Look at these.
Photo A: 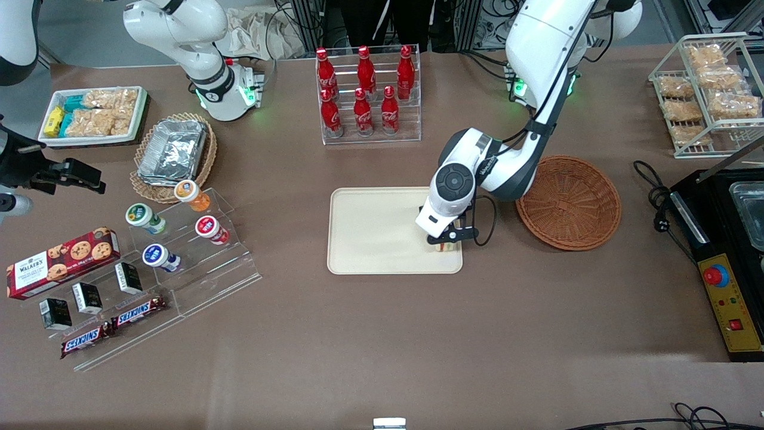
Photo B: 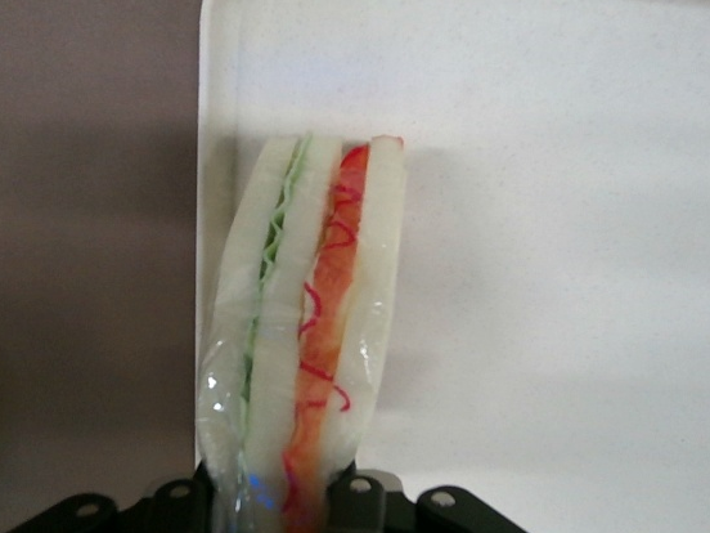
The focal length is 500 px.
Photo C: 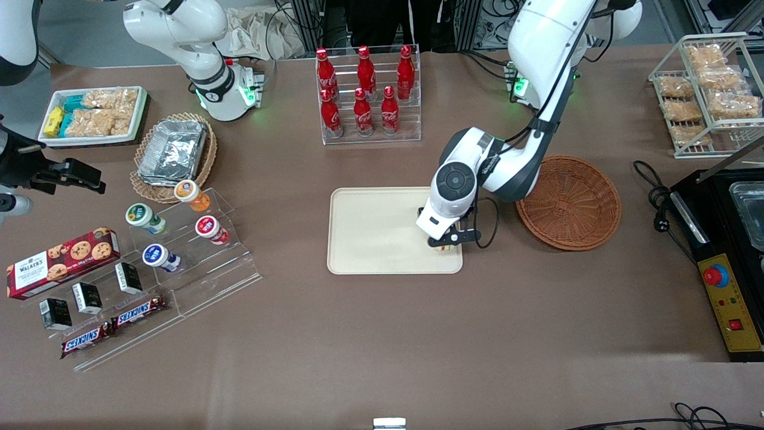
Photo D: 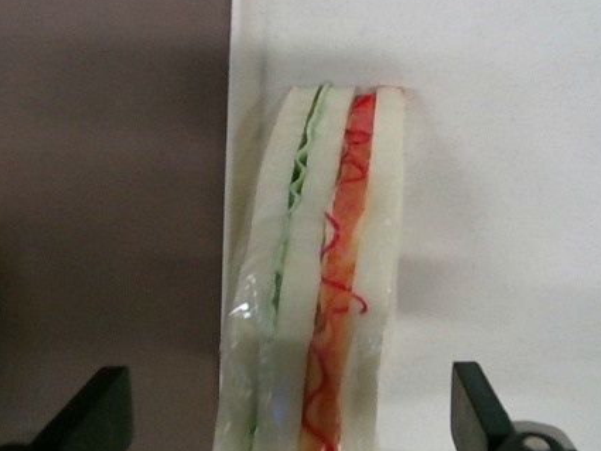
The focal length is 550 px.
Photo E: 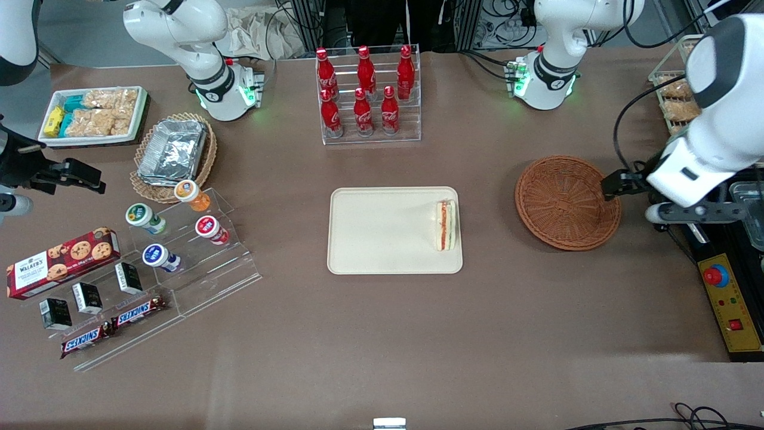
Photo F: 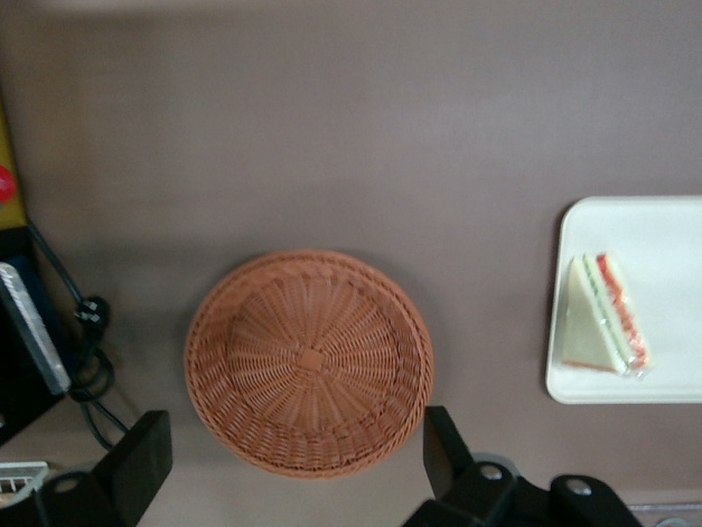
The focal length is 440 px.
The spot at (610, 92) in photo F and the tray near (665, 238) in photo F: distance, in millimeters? 189
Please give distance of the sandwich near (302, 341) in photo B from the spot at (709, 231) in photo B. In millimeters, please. 162
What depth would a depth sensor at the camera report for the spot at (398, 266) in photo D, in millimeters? 238
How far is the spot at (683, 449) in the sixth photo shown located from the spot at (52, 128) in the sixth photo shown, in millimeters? 905
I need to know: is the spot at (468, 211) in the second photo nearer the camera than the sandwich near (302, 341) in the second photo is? No
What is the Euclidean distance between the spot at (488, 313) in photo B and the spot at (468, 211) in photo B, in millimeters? 44
